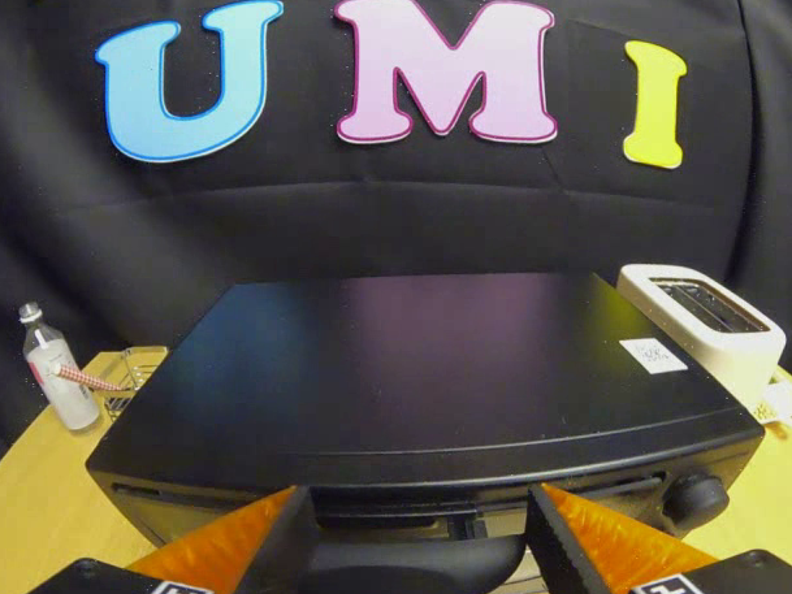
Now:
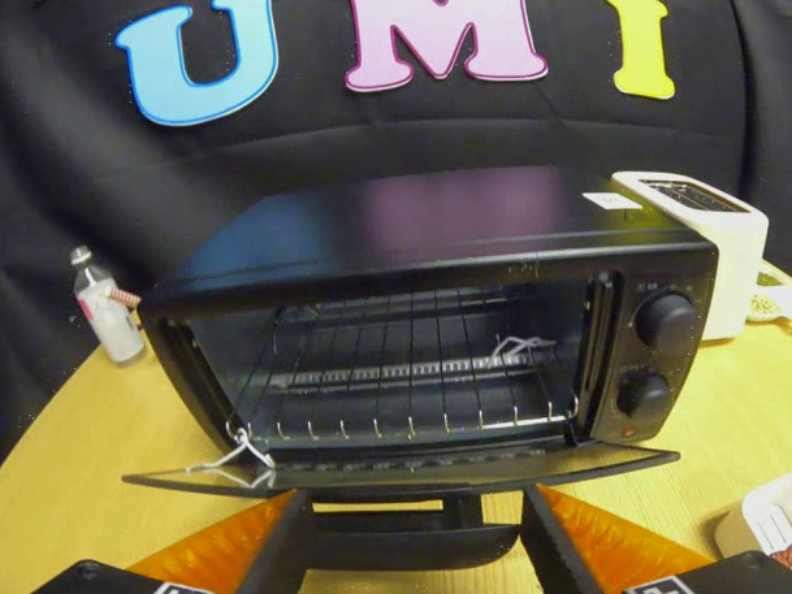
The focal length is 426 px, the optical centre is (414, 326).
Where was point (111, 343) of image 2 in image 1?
[63, 409]
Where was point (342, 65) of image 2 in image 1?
[336, 110]
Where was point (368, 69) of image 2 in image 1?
[364, 117]
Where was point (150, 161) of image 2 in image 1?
[116, 199]
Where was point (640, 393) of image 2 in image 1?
hidden
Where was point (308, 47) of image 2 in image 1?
[301, 84]
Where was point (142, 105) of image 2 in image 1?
[113, 134]
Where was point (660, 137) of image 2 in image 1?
[660, 210]
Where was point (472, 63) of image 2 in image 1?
[477, 119]
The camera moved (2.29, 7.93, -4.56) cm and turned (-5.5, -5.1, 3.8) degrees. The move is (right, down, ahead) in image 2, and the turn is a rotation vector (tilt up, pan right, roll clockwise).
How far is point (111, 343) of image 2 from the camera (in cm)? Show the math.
Match in image 1: (63, 409)
Lens distortion: too large to triangulate
Estimated depth: about 44.8 cm
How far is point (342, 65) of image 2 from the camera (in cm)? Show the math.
Match in image 1: (336, 110)
Lens distortion: too large to triangulate
Estimated depth: about 56.5 cm
